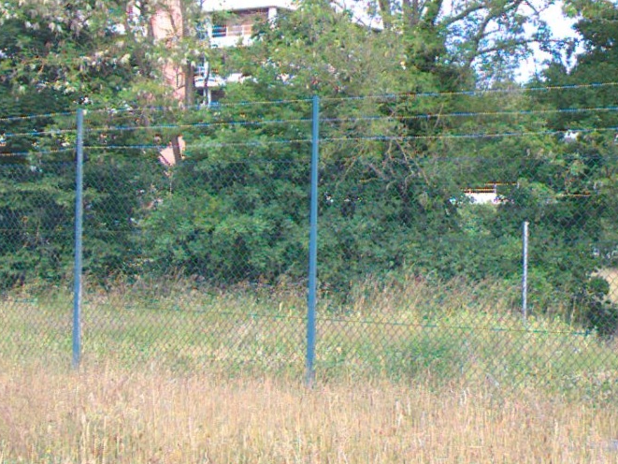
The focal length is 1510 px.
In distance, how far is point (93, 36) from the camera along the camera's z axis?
29.7 metres

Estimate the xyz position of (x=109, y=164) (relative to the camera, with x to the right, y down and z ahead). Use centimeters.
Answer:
(-416, -135, 3180)

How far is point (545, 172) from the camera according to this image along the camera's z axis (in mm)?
27766

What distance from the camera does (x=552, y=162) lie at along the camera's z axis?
2568 centimetres

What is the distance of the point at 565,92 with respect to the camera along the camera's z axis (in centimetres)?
2766

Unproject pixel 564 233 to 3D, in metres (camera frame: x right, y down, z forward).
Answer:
(4.73, 0.03, 27.75)

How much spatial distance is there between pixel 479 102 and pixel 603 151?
16.2ft

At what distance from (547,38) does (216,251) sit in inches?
305

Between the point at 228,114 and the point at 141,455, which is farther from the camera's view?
the point at 228,114

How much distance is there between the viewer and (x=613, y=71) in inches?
1096

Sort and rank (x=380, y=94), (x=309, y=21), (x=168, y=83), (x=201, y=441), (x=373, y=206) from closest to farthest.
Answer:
1. (x=201, y=441)
2. (x=380, y=94)
3. (x=309, y=21)
4. (x=373, y=206)
5. (x=168, y=83)

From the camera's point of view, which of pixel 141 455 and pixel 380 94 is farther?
pixel 380 94

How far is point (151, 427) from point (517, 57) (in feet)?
71.9

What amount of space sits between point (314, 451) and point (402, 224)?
69.8 ft

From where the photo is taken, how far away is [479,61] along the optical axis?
27358 mm

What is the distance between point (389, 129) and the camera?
24383mm

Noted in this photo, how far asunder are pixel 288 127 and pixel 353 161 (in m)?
1.56

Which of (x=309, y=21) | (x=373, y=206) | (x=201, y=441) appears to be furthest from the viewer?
(x=373, y=206)

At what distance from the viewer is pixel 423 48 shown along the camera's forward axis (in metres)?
28.8

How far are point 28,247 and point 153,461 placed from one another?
92.6ft

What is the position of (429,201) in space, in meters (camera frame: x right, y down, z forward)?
(2.15, -0.51, 26.78)

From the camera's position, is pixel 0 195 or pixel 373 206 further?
pixel 0 195

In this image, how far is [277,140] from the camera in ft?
91.7
